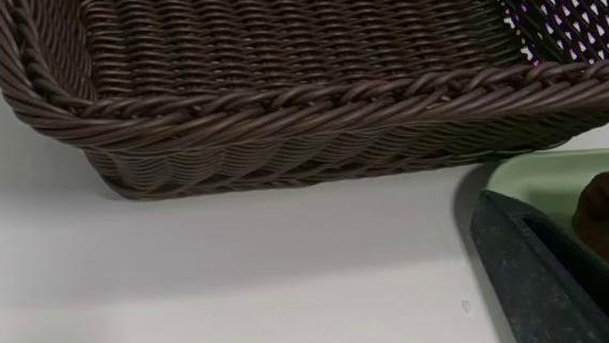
* **point <579, 182> camera range:** 14 in
* **distance between point <182, 36> and point <606, 2>:** 8 in
* **point <182, 36> observed depth:** 14 in
